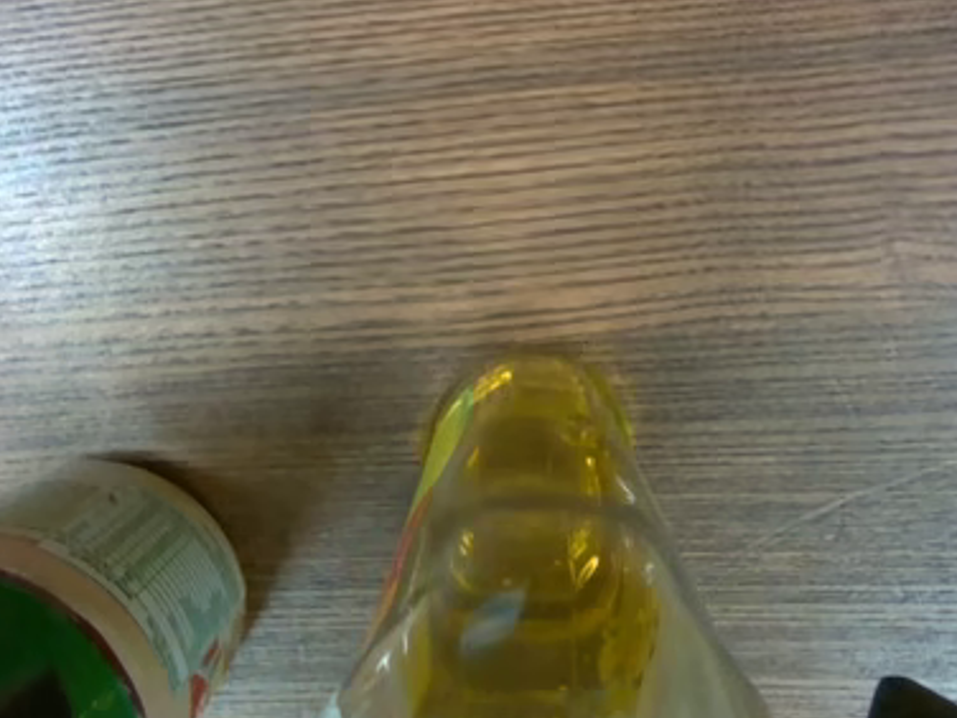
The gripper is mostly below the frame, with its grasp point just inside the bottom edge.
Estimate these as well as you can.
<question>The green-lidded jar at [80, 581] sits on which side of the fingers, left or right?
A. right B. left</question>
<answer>B</answer>
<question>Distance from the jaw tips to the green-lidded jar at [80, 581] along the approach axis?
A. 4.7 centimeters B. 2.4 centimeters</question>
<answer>A</answer>
